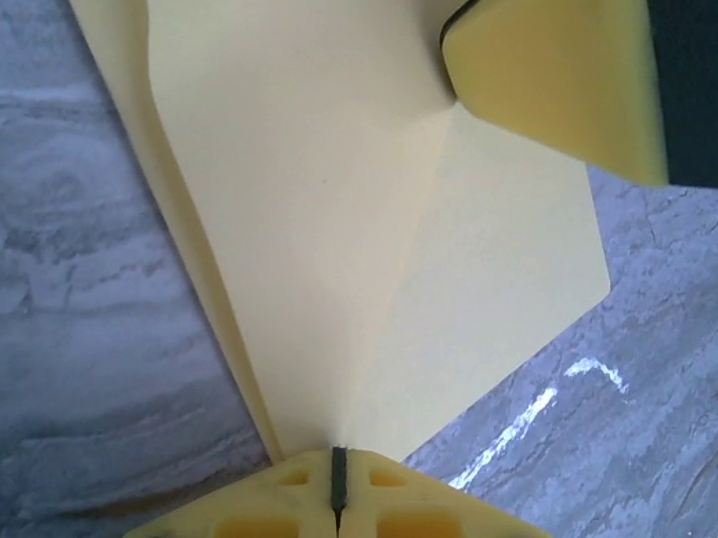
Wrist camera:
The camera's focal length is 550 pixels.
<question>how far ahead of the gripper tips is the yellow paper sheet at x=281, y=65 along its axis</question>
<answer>Approx. 2.1 cm.</answer>
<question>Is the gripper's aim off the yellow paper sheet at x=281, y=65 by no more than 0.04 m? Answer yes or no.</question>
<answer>No.</answer>
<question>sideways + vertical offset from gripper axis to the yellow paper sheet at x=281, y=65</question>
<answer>0.9 cm left, 6.5 cm up.</answer>
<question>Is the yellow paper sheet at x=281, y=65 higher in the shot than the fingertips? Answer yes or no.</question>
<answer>Yes.</answer>
